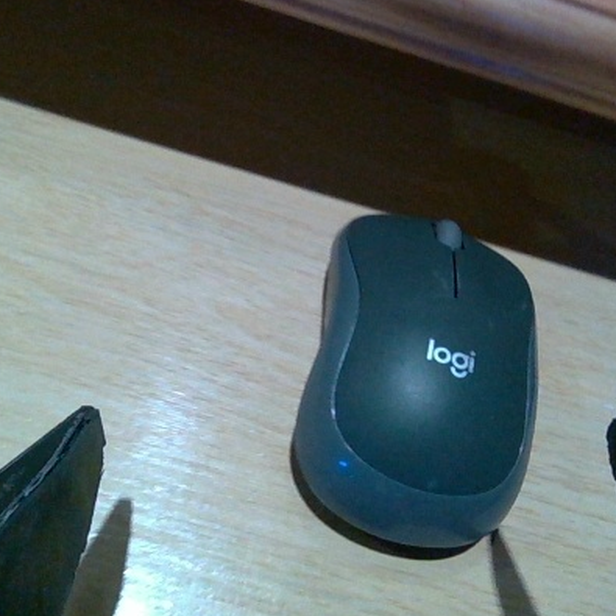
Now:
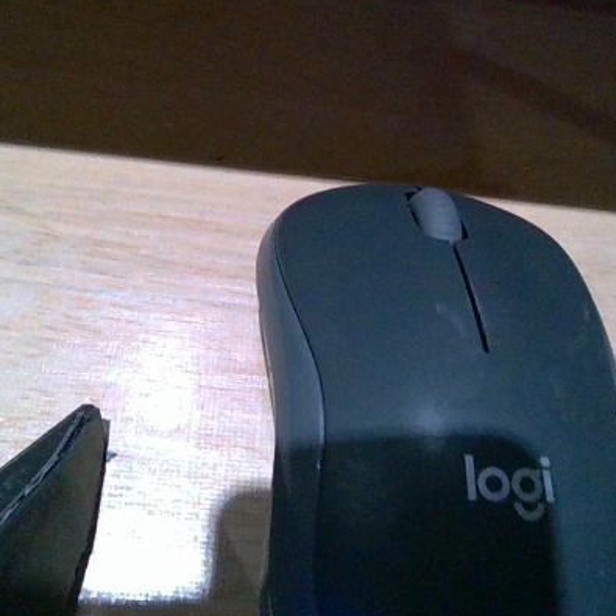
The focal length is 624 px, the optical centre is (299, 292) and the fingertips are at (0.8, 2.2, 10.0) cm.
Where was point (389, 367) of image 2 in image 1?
[399, 293]
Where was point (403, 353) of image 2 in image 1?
[409, 288]
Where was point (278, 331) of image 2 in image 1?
[338, 277]
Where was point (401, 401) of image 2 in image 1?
[402, 308]
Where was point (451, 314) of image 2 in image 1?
[441, 277]
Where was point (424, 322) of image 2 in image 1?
[425, 277]
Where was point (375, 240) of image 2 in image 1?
[407, 244]
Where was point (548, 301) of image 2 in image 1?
[501, 289]
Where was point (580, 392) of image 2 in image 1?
[504, 332]
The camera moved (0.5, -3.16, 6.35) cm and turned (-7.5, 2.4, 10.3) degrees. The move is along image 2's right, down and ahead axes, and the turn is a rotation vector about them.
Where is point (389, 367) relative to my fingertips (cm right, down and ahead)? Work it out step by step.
Same point in image 1: (399, 293)
Lens distortion: small
With the camera's turn undone = (399, 293) rotated by (7.5, -2.4, -10.3) degrees = (365, 196)
Parallax in y = 196 - 367 = -171 px
Pixels from centre = 196 - 292 = -96 px
Depth = (focal length * move down - pixels from centre * move ahead) / parallax = (624 * (-3.16) - (-96) * 6.35) / (-171) = (-1971.84 - (-609.6)) / (-171) = -1362.24 / (-171) = 8.0 cm
Right of the camera = (x - centre x) * depth / focal length = (389 - 299) * 8.0 / 624 = 1.2 cm
Down from the camera = (y - centre y) * depth / focal length = (367 - 292) * 8.0 / 624 = 1.0 cm
Offset = (right, down, depth) - fingertips = (1.2, 1.0, 8.0) - (0.8, 2.2, 10.0) = (0.4, -1.2, -2.0) cm
Is that point where the fingertips would close? no
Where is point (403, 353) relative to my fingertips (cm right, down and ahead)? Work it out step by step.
Same point in image 1: (409, 288)
Lens distortion: small
With the camera's turn undone = (409, 288) rotated by (7.5, -2.4, -10.3) degrees = (374, 189)
Parallax in y = 189 - 353 = -164 px
Pixels from centre = 189 - 292 = -103 px
Depth = (focal length * move down - pixels from centre * move ahead) / parallax = (624 * (-3.16) - (-103) * 6.35) / (-164) = (-1971.84 - (-654.05)) / (-164) = -1317.79 / (-164) = 8.0 cm
Right of the camera = (x - centre x) * depth / focal length = (403 - 299) * 8.0 / 624 = 1.3 cm
Down from the camera = (y - centre y) * depth / focal length = (353 - 292) * 8.0 / 624 = 0.8 cm
Offset = (right, down, depth) - fingertips = (1.3, 0.8, 8.0) - (0.8, 2.2, 10.0) = (0.5, -1.4, -2.0) cm
Is that point where the fingertips would close? no
